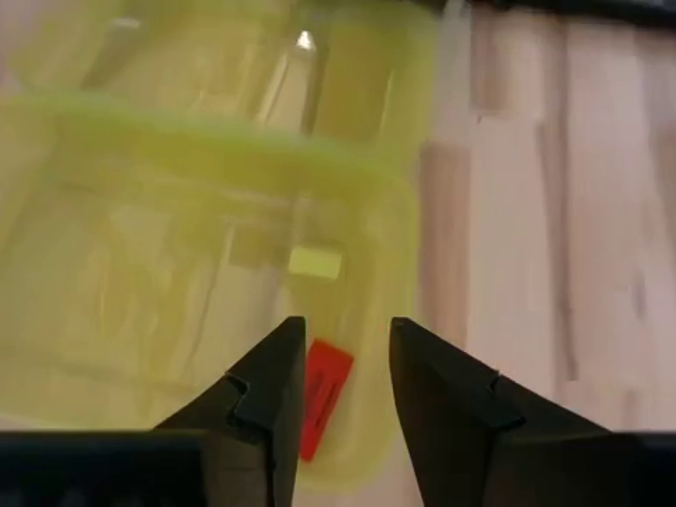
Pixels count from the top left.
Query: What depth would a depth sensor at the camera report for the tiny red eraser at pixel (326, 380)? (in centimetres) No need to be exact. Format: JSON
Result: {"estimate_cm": 20}
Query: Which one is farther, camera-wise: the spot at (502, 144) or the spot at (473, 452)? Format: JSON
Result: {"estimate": "spot at (502, 144)"}
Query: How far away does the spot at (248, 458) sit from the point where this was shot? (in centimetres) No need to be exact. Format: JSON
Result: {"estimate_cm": 4}
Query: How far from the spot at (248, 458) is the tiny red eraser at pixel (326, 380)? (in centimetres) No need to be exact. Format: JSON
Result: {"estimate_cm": 16}
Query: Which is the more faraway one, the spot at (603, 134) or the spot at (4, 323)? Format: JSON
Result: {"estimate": "spot at (603, 134)"}
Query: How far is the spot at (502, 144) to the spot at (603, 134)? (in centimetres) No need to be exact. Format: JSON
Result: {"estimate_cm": 7}
